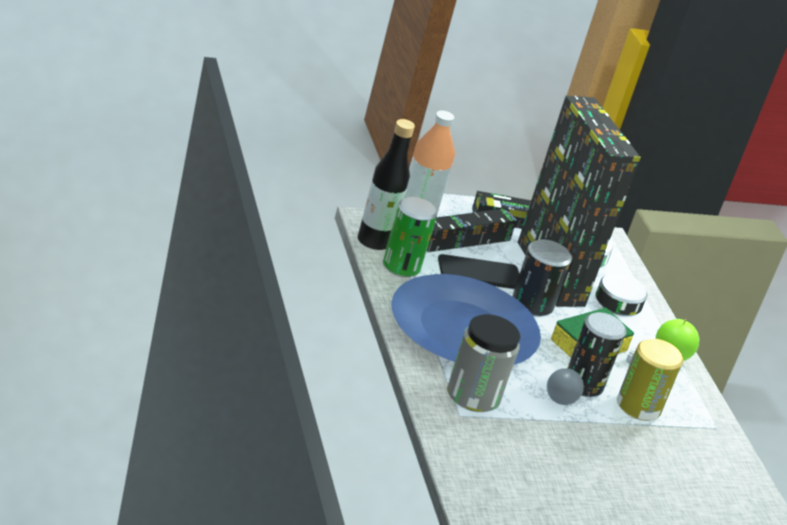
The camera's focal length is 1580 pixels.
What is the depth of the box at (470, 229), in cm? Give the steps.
Real span ≈ 5.7 cm
Edges: (468, 213), (473, 245)
Apparent span = √((473 - 468)² + (245 - 213)²) = 32 px
Distance from the camera = focal length · real span / apparent span = 1580 · 5.7 / 32 = 281.4 cm
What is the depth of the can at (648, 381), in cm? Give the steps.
Real span ≈ 12.7 cm
Edges: (634, 418), (664, 341)
Apparent span = √((664 - 634)² + (418 - 341)²) = 83 px
Distance from the camera = focal length · real span / apparent span = 1580 · 12.7 / 83 = 241.8 cm
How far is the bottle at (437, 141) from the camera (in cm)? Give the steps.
Real span ≈ 15.6 cm
Edges: (421, 197), (446, 111)
Apparent span = √((446 - 421)² + (197 - 111)²) = 90 px
Distance from the camera = focal length · real span / apparent span = 1580 · 15.6 / 90 = 273.9 cm
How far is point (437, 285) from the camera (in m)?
2.603
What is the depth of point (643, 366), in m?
2.397
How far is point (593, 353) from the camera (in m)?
2.415
